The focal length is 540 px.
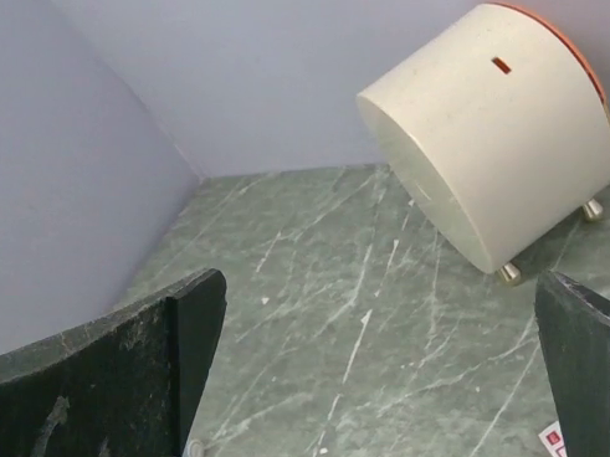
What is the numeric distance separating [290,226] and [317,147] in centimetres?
14.6

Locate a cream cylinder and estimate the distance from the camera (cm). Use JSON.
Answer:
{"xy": [497, 129], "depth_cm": 45.7}

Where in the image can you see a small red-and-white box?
(554, 446)

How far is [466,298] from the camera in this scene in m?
0.613

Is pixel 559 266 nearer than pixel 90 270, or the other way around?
pixel 559 266

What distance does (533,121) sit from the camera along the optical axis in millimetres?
456

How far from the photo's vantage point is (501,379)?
529mm

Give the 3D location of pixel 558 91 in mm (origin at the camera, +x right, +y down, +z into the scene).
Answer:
(228, -124, 452)

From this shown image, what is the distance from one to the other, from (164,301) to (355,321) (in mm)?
573

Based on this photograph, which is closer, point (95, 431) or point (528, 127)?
point (95, 431)

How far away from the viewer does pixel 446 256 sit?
0.669m

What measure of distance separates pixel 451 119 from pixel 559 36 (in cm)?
12.8

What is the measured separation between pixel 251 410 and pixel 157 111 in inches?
23.91

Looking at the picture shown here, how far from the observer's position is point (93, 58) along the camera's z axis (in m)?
0.989

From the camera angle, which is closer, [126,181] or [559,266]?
[559,266]

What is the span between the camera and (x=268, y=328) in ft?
2.469

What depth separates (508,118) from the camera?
1.497 feet

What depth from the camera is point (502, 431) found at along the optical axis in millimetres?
494

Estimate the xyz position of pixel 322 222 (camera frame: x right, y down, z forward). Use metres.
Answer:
(0.030, -0.009, 0.845)
